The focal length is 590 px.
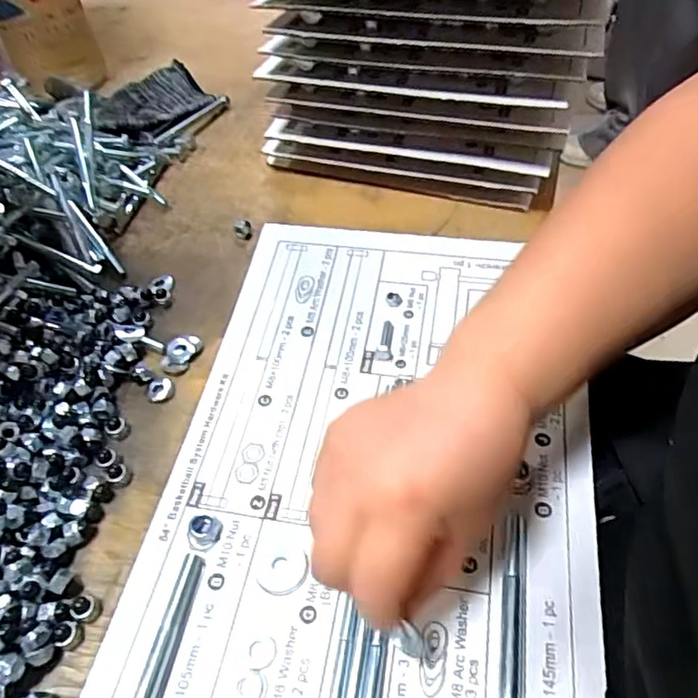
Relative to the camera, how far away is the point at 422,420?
0.805 feet

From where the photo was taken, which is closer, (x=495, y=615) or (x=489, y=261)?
(x=495, y=615)

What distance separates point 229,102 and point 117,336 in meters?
0.326

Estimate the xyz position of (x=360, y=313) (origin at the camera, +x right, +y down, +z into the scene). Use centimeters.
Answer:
(0.8, -2.5, 42.0)

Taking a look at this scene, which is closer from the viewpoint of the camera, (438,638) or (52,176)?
(438,638)

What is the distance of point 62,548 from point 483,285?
31.3 cm

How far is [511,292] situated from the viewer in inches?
11.56

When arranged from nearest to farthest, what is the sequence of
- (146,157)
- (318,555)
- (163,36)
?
(318,555), (146,157), (163,36)

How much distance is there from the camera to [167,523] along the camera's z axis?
334 mm

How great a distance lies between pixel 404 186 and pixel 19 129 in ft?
1.057

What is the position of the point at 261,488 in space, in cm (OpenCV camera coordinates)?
(-5.1, 8.1, 34.5)

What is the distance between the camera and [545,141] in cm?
44.8

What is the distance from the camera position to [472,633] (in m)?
0.291

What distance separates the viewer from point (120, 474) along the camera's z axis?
1.156 ft

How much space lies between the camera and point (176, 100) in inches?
23.79

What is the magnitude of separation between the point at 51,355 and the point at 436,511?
11.03 inches

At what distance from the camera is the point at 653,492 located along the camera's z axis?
311 millimetres

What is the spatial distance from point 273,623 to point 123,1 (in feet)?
2.721

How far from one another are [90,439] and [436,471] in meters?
0.236

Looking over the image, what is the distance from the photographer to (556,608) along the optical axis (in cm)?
29.5

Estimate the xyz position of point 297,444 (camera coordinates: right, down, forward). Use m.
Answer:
(-0.031, 0.058, 0.361)

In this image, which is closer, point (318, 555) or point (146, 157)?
point (318, 555)

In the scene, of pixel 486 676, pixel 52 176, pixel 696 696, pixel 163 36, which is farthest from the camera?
pixel 163 36
